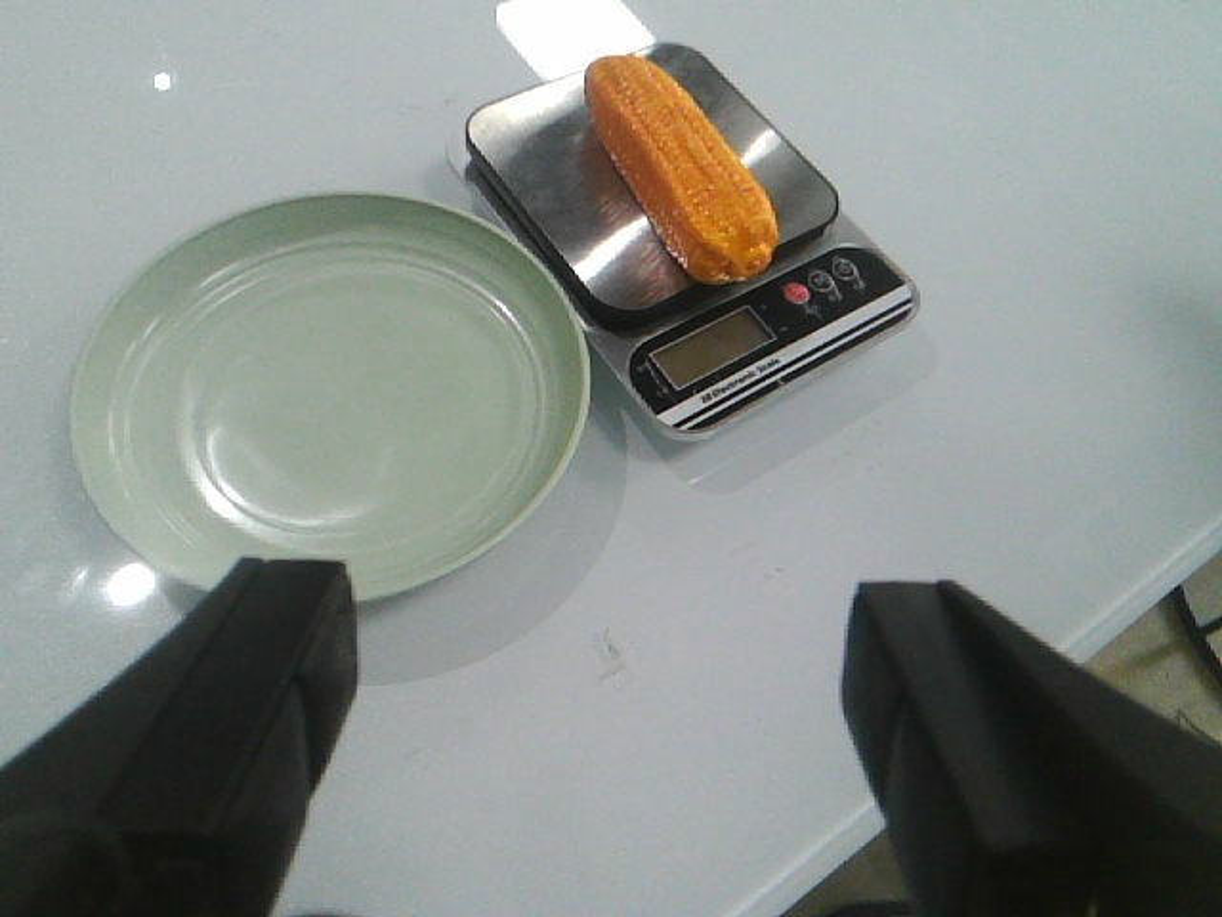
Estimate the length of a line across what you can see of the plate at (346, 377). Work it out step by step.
Real size ≈ 19.7 cm
Edges: (74, 378), (585, 409)
Apparent size = √((585 − 74)² + (409 − 378)²) = 512 px
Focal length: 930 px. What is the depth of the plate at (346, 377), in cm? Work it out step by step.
Distance from the camera = focal length × real size / apparent size = 930 × 19.7 / 512 = 35.8 cm
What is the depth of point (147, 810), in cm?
7.1
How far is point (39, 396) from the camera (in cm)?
38.8
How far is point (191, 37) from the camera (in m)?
0.518
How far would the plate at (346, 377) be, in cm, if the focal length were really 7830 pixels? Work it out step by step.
Distance from the camera = focal length × real size / apparent size = 7830 × 19.7 / 512 = 301.3 cm
